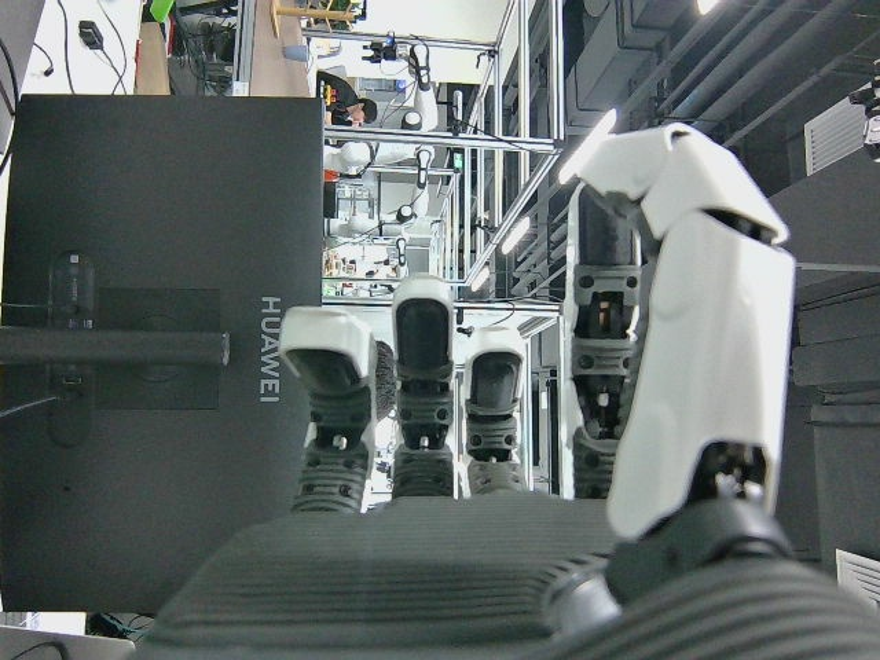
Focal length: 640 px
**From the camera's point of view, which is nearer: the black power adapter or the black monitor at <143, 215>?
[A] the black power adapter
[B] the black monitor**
B

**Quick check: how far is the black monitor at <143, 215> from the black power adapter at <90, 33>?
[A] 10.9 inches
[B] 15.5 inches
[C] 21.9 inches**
C

